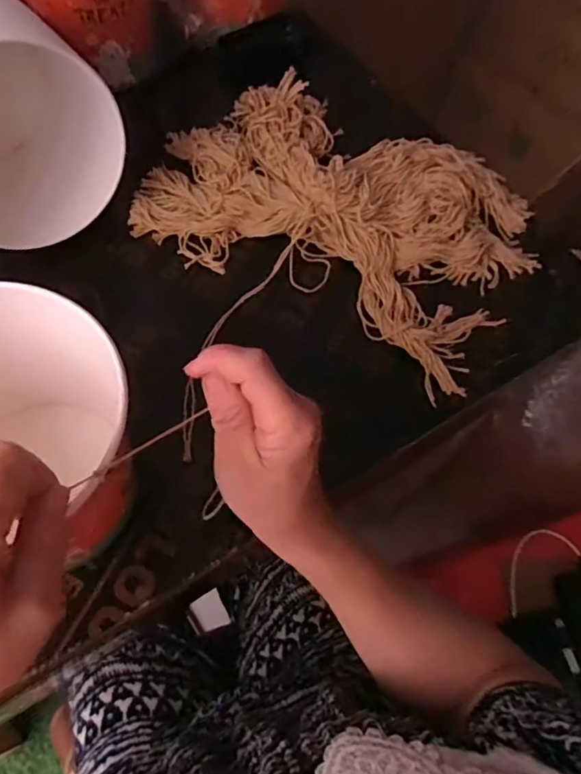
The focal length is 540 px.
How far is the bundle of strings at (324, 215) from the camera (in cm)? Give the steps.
Edge pixels: (156, 166), (496, 326)
Real span: about 35.6 cm
Span in pixels = sqrt((496 - 156)^2 + (326 - 166)^2) = 376 px
Distance from the camera = focal length * real span / span in pixels = 540 * 35.6 / 376 = 51.1 cm
